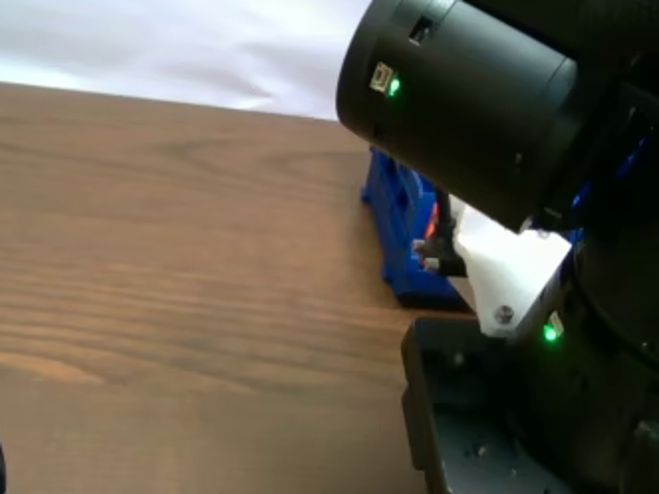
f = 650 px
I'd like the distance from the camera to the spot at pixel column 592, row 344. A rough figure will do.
about 17 centimeters
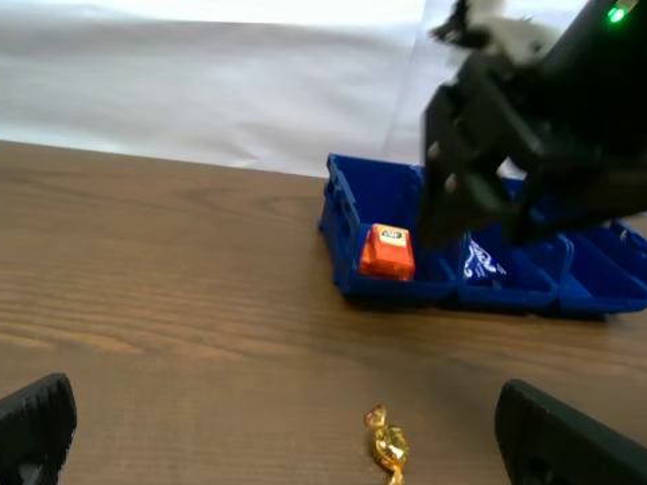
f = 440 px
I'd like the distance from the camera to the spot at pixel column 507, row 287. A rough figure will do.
about 45 centimeters
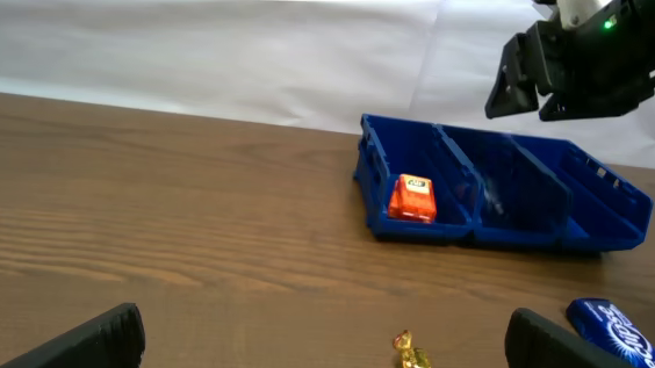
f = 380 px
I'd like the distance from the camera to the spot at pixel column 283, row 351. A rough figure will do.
about 27 centimeters
